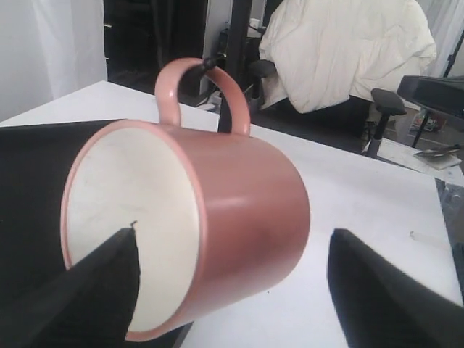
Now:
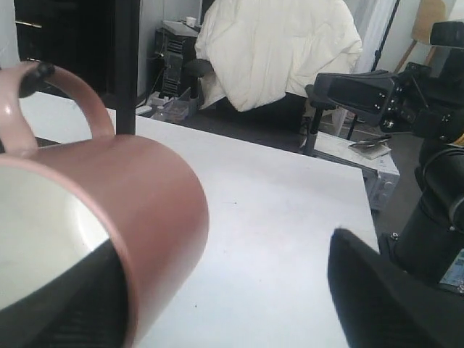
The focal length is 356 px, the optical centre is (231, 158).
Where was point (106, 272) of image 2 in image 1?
on the gripper
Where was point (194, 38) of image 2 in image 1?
[258, 39]
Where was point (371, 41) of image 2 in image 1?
[445, 45]
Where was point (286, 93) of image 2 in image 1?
[350, 97]
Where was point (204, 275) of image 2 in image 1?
hidden
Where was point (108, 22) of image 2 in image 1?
[176, 23]
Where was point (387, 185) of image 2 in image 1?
[455, 198]
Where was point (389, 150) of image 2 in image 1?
[459, 161]
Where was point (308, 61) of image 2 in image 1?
[376, 65]
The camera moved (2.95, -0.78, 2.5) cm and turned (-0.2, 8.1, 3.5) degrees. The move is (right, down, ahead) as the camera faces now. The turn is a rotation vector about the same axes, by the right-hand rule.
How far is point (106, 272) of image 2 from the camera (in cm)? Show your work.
In image 1: it moves with the camera, so can't triangulate
Estimated depth ≈ 9.0 cm
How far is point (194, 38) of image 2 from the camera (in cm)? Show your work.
In image 1: (258, 39)
Lens distortion: small
With the camera's turn undone = (258, 39) rotated by (0.2, -8.1, -3.5) degrees = (200, 38)
Parallax in x = 200 - 194 = 6 px, too small to triangulate
Estimated depth ≈ 244.0 cm
